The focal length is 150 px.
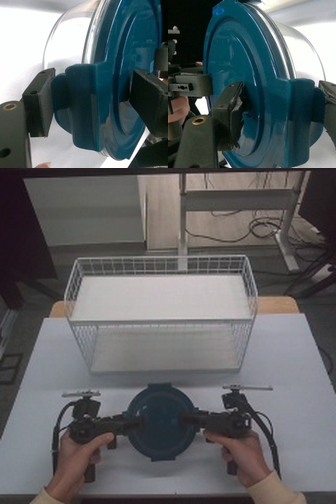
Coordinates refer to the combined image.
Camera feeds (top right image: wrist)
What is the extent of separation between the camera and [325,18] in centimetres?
20.9

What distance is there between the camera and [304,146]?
0.08m

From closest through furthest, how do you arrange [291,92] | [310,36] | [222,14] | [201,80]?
1. [291,92]
2. [222,14]
3. [201,80]
4. [310,36]

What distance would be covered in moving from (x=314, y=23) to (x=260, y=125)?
19.8cm

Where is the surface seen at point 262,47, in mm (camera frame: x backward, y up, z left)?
(-83, 20, -6)

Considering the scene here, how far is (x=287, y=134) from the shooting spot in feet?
0.24

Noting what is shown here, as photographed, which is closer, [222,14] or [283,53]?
[283,53]

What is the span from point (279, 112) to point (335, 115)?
27 millimetres

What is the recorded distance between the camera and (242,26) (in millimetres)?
100

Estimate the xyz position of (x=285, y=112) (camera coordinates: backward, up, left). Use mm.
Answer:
(-73, -14, -16)

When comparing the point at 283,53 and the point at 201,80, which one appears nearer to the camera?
the point at 283,53

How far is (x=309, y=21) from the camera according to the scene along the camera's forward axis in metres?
0.23

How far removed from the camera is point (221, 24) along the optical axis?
0.14 m

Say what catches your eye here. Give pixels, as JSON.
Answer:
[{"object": "lid", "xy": [235, 70]}]

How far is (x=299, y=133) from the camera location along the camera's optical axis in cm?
7.5

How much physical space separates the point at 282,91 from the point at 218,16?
0.321ft

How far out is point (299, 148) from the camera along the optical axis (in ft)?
0.25

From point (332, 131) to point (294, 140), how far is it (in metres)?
0.02
